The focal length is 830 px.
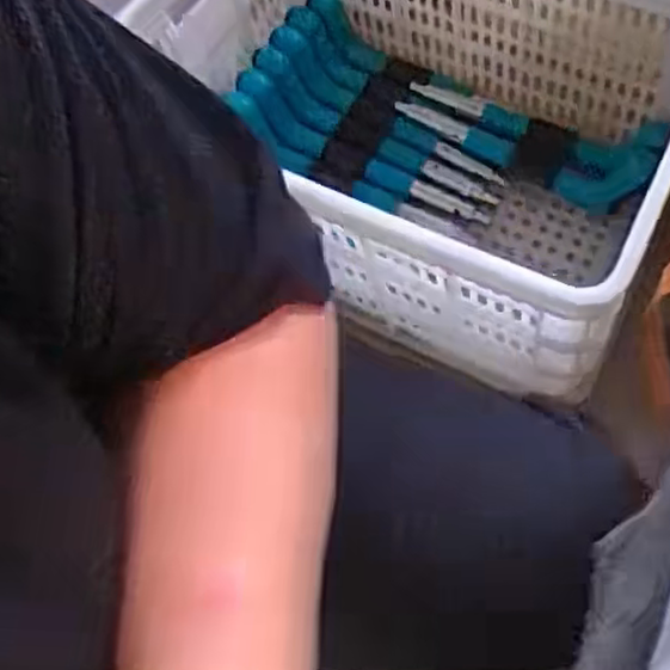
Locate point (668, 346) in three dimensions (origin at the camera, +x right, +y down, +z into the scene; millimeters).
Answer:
(269, 11, 652)

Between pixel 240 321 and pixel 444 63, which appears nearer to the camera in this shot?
pixel 240 321

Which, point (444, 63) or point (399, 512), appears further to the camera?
point (444, 63)

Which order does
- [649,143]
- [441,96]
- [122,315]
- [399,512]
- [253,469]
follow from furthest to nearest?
[441,96]
[649,143]
[399,512]
[253,469]
[122,315]

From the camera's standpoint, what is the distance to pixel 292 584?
13.73 inches

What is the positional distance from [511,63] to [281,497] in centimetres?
74.9

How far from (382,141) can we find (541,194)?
208mm

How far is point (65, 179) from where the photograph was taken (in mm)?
254

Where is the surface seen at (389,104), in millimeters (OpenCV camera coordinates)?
(68, -291, 1028)

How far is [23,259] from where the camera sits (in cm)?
27.8

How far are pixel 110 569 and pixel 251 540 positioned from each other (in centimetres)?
4.9

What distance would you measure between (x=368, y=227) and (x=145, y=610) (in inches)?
15.87

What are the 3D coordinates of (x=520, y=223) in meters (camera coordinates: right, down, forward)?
(0.223, -0.133, 0.979)

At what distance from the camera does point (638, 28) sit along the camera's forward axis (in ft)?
2.629

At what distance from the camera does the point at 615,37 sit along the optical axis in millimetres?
828

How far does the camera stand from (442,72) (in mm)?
1047

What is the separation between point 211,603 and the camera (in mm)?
339

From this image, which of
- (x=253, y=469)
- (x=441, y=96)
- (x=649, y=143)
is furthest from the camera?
(x=441, y=96)

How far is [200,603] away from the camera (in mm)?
338

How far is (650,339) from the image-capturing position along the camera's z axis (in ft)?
2.156

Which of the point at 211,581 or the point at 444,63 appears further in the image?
the point at 444,63

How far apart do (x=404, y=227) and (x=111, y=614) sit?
15.79 inches
